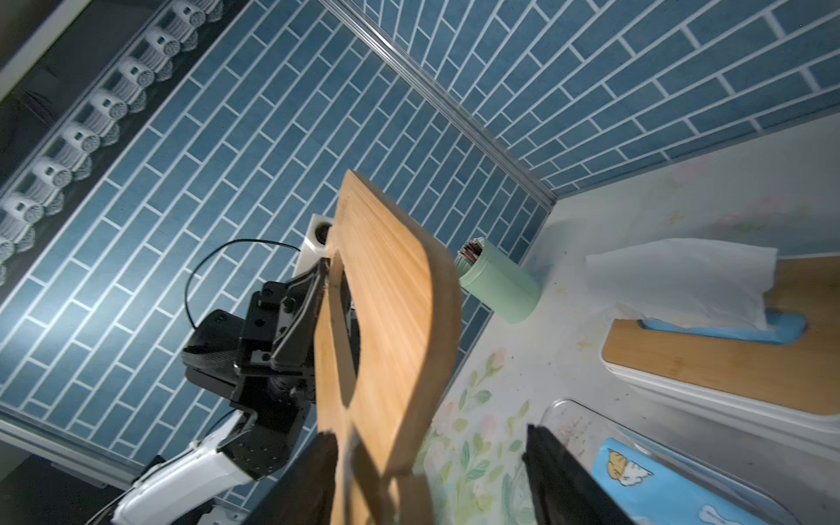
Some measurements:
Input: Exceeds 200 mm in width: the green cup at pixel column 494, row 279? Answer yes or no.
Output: No.
